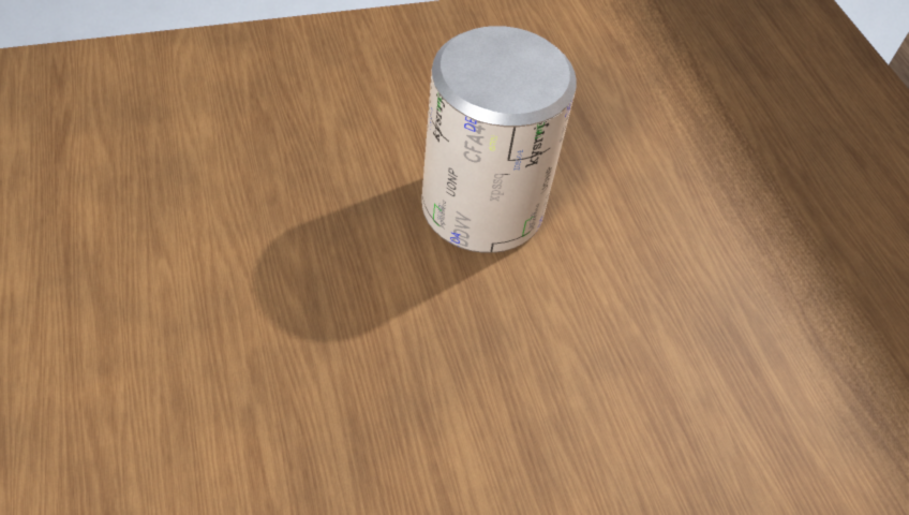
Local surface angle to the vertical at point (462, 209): 0 degrees
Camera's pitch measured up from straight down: 37 degrees
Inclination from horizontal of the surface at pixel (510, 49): 0 degrees
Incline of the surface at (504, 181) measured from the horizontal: 90 degrees
